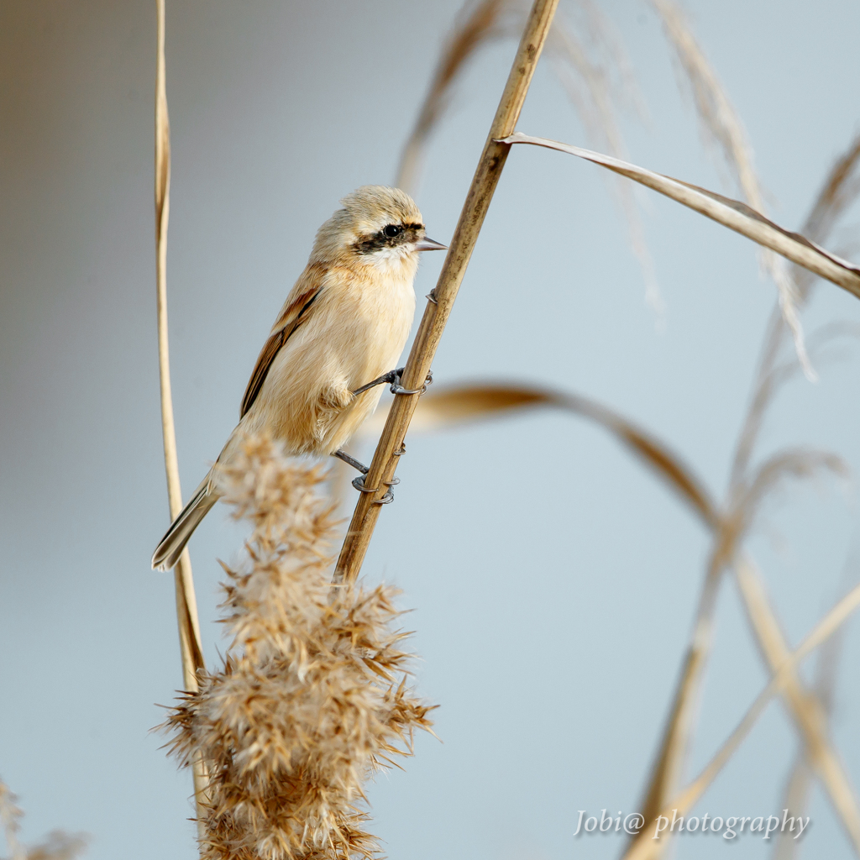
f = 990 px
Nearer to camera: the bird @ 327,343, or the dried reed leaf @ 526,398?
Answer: The dried reed leaf
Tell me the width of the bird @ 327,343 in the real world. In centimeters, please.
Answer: 3.6 cm
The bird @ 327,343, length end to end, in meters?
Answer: 0.111 m
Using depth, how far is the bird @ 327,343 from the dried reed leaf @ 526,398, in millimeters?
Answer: 58 mm
